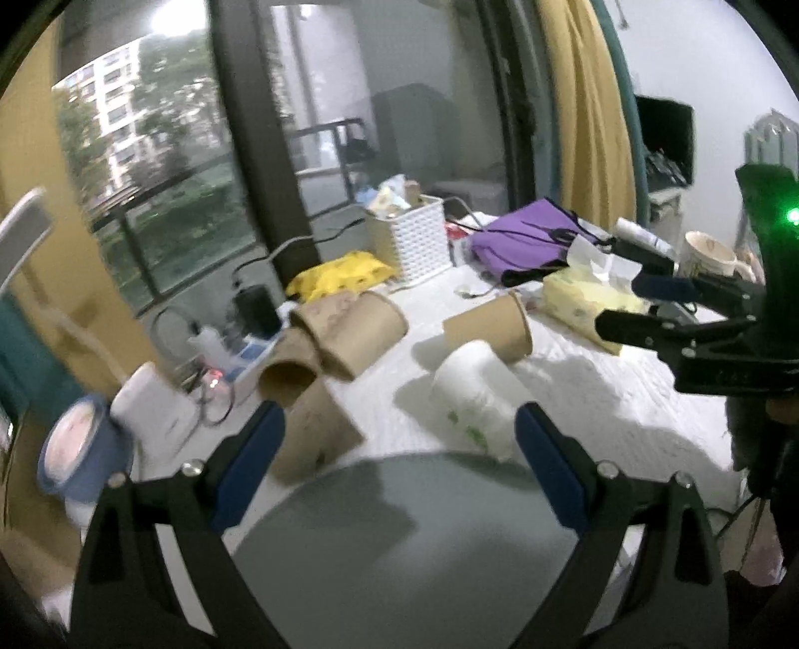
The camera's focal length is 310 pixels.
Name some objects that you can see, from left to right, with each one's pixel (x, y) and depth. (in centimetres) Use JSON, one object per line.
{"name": "brown paper cup", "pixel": [294, 364], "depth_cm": 32.1}
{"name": "brown paper cup", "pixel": [318, 317], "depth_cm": 34.1}
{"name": "brown paper cup", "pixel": [318, 432], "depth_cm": 21.8}
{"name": "yellow tissue pack", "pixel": [357, 272], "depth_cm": 42.5}
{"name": "brown paper cup", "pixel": [373, 324], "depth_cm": 32.3}
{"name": "white woven basket", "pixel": [414, 242], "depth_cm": 43.5}
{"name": "white paper cup", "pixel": [477, 392], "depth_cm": 21.4}
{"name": "brown paper cup", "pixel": [502, 322], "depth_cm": 27.5}
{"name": "purple bag", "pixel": [533, 241], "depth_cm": 44.1}
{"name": "yellow tissue pack", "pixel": [573, 296], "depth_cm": 29.6}

